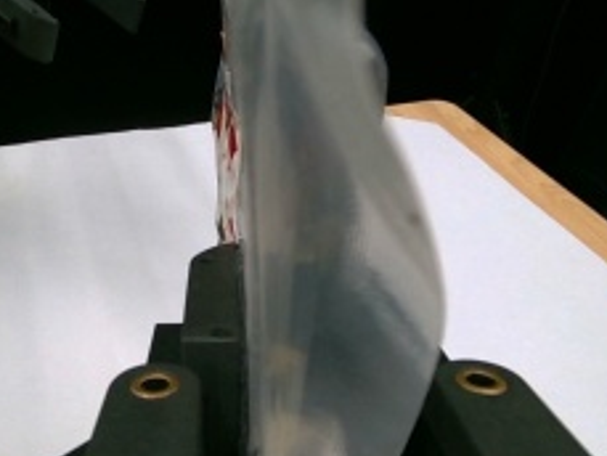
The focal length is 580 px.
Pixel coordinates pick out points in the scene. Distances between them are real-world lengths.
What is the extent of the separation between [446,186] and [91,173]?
0.332 meters

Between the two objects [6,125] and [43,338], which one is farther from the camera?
[6,125]

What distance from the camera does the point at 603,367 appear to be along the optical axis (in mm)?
412

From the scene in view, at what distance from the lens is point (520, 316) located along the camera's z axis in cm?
44.0

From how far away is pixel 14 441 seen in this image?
304 mm

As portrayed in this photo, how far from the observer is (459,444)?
0.221ft

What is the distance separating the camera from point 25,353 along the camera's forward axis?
351 mm

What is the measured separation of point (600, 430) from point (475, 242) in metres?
0.178

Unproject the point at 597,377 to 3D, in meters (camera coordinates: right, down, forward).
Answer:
(0.194, 0.100, 0.404)

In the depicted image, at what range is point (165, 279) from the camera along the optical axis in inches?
16.50

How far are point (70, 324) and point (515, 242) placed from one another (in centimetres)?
36.6

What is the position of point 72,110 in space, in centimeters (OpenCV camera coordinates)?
(-49.8, -25.5, 120.1)

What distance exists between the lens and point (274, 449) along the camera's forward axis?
75 mm

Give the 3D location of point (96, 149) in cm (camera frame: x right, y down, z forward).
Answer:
(-20.0, -7.6, 53.8)

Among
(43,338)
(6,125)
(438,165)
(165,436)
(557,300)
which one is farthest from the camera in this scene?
(6,125)

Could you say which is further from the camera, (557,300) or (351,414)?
(557,300)

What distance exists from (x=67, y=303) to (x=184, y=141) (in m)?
0.232

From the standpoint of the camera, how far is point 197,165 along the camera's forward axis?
0.539 metres

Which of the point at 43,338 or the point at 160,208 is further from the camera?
the point at 160,208

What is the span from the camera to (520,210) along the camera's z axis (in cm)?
54.9

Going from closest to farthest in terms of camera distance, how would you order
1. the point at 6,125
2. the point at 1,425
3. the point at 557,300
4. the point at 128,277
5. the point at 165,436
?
the point at 165,436 < the point at 1,425 < the point at 128,277 < the point at 557,300 < the point at 6,125

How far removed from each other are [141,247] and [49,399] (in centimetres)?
14.6
